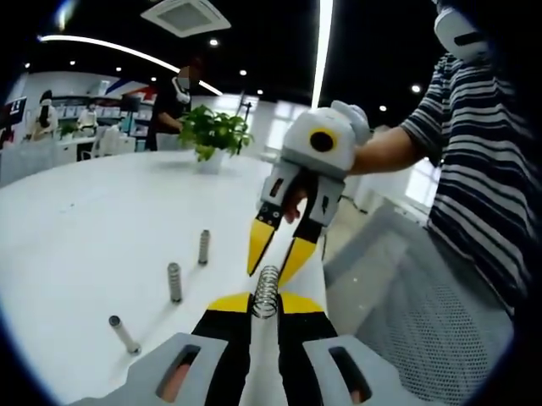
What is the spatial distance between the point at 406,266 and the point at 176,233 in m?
0.402

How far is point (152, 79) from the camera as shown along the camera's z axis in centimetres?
314.6

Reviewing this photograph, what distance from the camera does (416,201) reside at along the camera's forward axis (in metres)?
2.740

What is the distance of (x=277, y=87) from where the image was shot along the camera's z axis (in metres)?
3.785

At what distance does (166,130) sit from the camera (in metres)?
1.154

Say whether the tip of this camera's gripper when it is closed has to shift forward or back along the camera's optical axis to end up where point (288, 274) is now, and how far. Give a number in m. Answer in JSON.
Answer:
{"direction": "forward", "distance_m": 0.028}

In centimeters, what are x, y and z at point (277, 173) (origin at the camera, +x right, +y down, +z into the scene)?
(1.0, -3.8, 19.0)

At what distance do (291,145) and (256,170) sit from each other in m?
1.074

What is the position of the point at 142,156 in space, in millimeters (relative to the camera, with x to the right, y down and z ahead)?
(-790, -330, 892)

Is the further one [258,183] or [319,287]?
[258,183]

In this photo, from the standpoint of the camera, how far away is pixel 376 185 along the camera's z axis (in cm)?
382.2

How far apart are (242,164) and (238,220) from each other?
1024mm

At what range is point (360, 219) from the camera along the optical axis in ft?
11.789

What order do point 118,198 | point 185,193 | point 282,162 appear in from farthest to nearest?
point 185,193 > point 118,198 > point 282,162

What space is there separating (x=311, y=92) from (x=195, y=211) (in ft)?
15.093

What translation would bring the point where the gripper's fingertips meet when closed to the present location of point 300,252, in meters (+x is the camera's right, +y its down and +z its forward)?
(0.024, -0.021, 0.036)

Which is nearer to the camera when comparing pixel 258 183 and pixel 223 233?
pixel 223 233

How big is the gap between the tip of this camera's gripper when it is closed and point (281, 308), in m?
0.033

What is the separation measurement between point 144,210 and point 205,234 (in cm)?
23.2

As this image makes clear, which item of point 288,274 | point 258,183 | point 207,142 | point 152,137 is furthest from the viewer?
point 152,137

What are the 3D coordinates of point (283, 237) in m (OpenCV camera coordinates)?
(0.034, 0.064, 0.406)

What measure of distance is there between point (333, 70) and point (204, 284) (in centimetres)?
385.4

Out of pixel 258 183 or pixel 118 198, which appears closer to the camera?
pixel 118 198

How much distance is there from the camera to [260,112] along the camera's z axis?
13.842 ft

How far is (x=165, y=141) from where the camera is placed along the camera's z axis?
3.900 ft

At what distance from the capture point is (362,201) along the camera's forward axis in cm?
416.4

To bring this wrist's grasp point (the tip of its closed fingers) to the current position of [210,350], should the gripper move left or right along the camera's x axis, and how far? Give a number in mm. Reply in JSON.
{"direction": "left", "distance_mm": 24}
